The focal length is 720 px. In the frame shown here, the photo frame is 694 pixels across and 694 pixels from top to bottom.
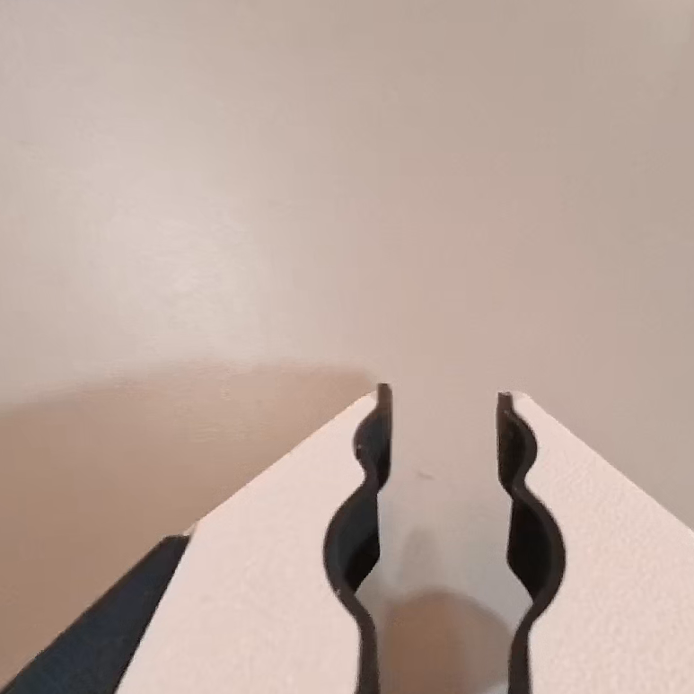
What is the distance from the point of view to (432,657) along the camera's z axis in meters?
0.148

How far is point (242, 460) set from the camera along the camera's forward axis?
0.177 metres

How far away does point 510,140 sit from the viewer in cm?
23.4

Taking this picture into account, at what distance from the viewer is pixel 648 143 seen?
9.12 inches
